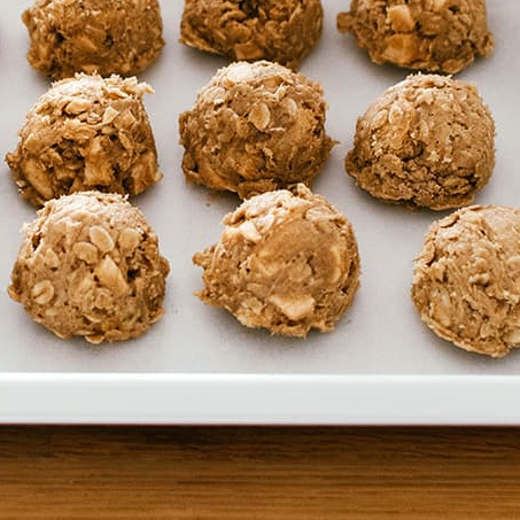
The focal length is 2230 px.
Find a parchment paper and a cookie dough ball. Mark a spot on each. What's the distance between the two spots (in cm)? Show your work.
Parchment paper: pixel (165, 203), depth ≈ 79.1 cm
Cookie dough ball: pixel (282, 263), depth ≈ 73.2 cm
Gap across the image ≈ 4.1 cm
Depth gap = 79.1 − 73.2 = 5.9 cm
Distance = √(gap across the image² + depth gap²) = √(4.1² + 5.9²) = 7.2 cm
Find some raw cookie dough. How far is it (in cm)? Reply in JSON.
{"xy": [490, 281], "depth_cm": 72.7}
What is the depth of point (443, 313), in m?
0.74
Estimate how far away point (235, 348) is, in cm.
74.2
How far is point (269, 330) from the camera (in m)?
0.74
